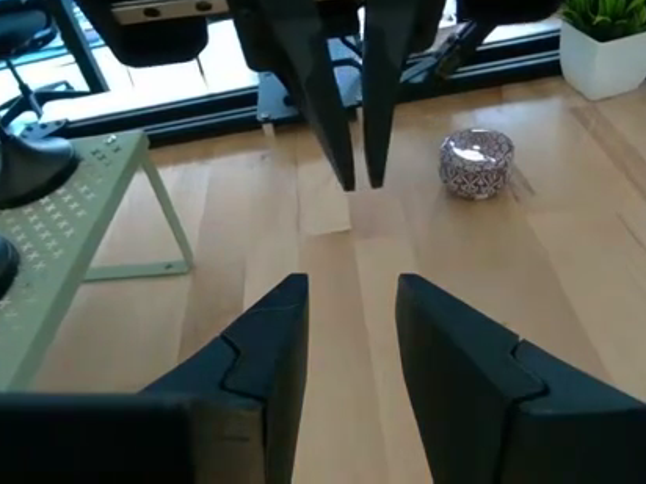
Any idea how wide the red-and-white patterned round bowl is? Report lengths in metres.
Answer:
roughly 0.057 m
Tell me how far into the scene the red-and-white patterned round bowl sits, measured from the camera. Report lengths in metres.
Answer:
0.423 m from the camera.
